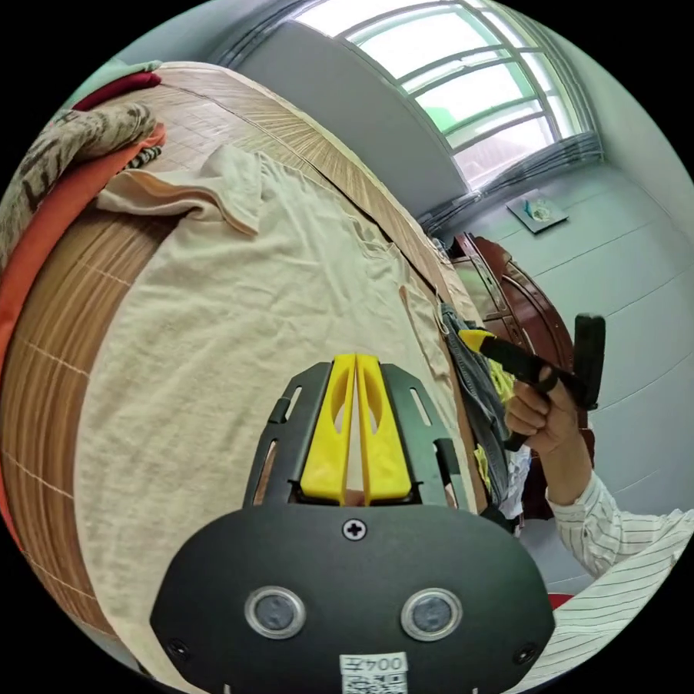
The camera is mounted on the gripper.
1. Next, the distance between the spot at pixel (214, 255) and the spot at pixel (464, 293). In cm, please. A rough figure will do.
approx. 170 centimetres
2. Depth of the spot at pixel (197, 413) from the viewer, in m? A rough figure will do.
approx. 0.12 metres
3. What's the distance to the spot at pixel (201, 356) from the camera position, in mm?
approx. 138 millimetres
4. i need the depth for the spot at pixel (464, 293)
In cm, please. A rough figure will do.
approx. 150 centimetres
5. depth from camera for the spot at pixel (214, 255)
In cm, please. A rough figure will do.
approx. 18 centimetres
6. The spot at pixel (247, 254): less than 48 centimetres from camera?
yes
